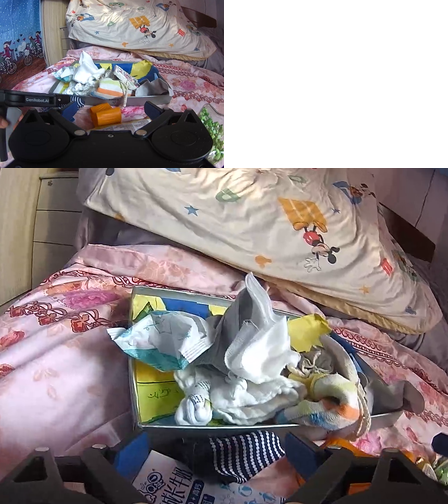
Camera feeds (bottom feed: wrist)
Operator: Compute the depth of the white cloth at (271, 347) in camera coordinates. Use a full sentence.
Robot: The distance from the camera to the white cloth at (271, 347) is 8.6 inches.
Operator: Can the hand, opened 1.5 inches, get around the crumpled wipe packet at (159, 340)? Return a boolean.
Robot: False
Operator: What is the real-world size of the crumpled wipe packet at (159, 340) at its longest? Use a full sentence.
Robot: The estimated length of the crumpled wipe packet at (159, 340) is 3.4 inches.
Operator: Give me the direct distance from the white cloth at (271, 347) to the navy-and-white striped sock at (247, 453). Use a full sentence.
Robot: Between the white cloth at (271, 347) and the navy-and-white striped sock at (247, 453), the distance is 3.6 inches.
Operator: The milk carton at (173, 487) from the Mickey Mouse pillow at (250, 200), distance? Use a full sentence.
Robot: Taking depth into account, the milk carton at (173, 487) and the Mickey Mouse pillow at (250, 200) are 22.2 inches apart.
